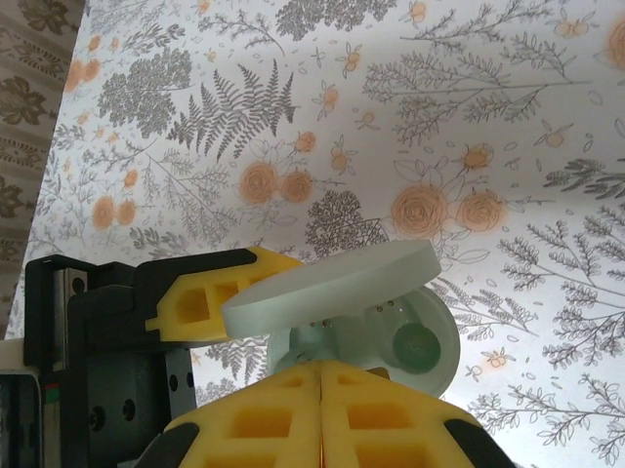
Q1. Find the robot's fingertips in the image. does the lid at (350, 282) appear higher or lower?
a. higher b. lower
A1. a

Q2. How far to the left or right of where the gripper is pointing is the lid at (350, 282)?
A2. Right by 0.6 centimetres.

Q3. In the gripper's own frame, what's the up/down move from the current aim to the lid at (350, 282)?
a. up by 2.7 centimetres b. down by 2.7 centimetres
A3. a

